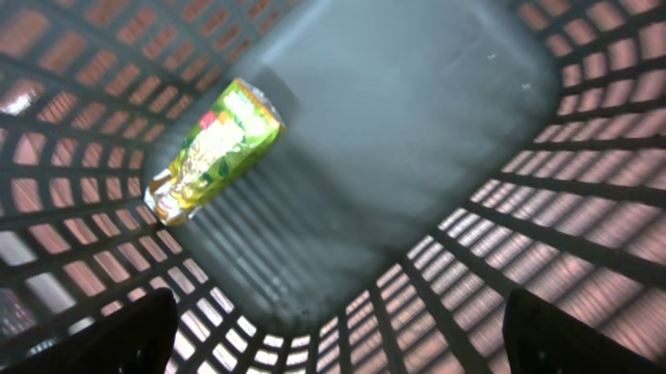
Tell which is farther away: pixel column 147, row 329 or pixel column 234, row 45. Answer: pixel column 234, row 45
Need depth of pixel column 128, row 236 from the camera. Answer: 257 mm
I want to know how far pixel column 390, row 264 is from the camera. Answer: 309 mm
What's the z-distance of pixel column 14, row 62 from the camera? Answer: 164 mm
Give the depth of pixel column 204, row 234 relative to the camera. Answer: 323 mm
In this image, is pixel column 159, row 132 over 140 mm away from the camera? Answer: yes
